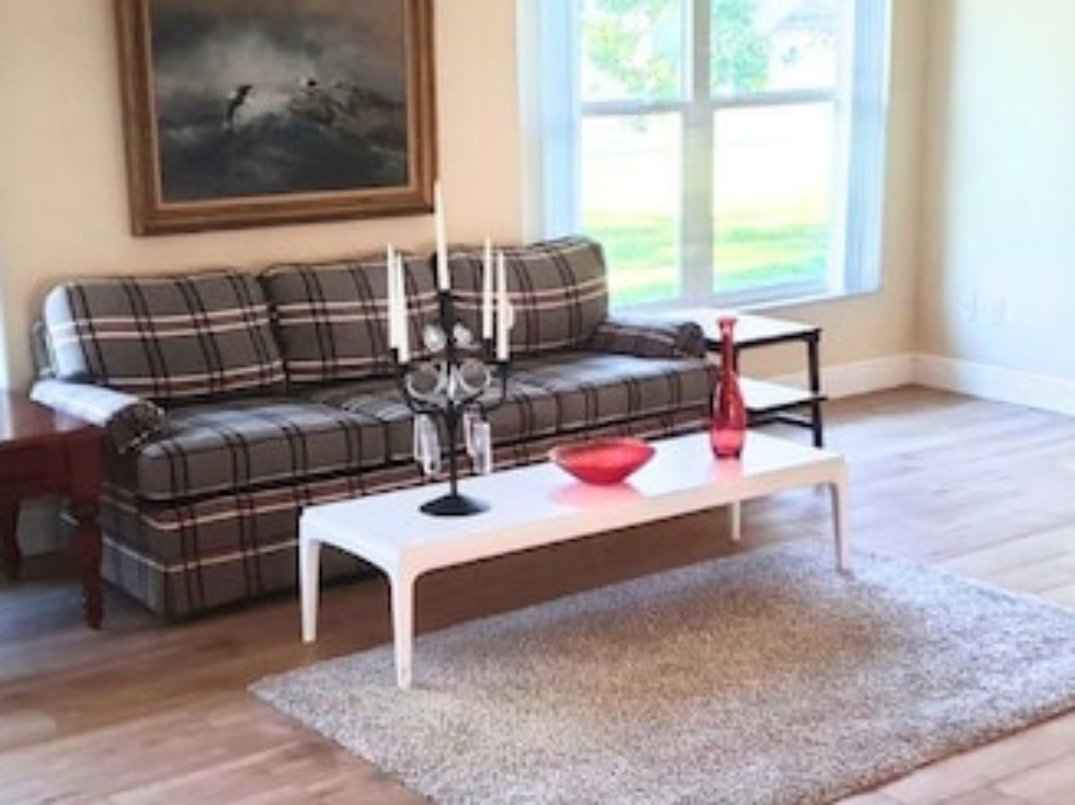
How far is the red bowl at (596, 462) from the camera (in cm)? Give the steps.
Edges: (552, 461), (655, 452)
True span ~ 26.1 cm
Span in the image = sqrt((655 - 552)**2 + (461 - 452)**2) = 103 px
Focal length ~ 1610 px
Distance = focal length * true span / span in the image = 1610 * 26.1 / 103 = 408.0 cm
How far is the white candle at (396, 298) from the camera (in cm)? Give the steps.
Edges: (396, 247), (399, 365)
True span ~ 27.3 cm
Span in the image = sqrt((399 - 396)**2 + (365 - 247)**2) = 118 px
Distance = focal length * true span / span in the image = 1610 * 27.3 / 118 = 372.5 cm
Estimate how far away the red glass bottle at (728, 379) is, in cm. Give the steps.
Edges: (734, 316), (722, 460)
True span ~ 39.1 cm
Span in the image = sqrt((734 - 722)**2 + (460 - 316)**2) = 144 px
Distance = focal length * true span / span in the image = 1610 * 39.1 / 144 = 437.2 cm
